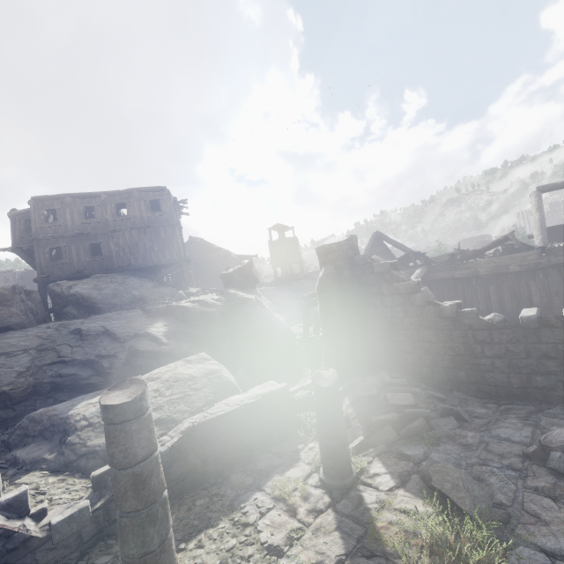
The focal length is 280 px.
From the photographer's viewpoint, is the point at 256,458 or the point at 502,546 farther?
the point at 256,458

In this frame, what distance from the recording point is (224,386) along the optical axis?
9789mm

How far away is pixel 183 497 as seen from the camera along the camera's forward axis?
596 cm

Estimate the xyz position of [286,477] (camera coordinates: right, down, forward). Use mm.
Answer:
(107, 4305, 6219)

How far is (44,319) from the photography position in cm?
1585

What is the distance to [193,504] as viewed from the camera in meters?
5.75

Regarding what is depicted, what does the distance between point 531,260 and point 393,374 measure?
844 centimetres

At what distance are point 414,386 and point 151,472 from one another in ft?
26.1

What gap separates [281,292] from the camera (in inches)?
1380

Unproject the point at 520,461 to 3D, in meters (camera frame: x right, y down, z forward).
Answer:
(4.66, 3.51, 5.51)

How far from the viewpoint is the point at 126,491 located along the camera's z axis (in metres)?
3.17

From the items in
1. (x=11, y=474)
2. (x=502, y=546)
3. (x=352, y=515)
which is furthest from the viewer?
(x=11, y=474)

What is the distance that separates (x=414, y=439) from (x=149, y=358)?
11211 millimetres

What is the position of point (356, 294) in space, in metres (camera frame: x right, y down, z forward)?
(2.88, 0.49, 10.90)

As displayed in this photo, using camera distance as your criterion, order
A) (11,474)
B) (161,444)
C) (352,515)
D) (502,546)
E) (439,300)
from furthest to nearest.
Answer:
1. (439,300)
2. (11,474)
3. (161,444)
4. (352,515)
5. (502,546)

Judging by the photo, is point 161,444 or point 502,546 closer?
point 502,546

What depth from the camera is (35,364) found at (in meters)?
11.2

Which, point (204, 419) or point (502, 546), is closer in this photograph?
point (502, 546)

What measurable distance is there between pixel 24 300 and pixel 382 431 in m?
17.2

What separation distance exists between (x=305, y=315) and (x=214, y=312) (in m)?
5.88

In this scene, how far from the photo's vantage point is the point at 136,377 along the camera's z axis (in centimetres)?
359

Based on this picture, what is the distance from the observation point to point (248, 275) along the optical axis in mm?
19422

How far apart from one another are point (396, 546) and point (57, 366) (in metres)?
13.2
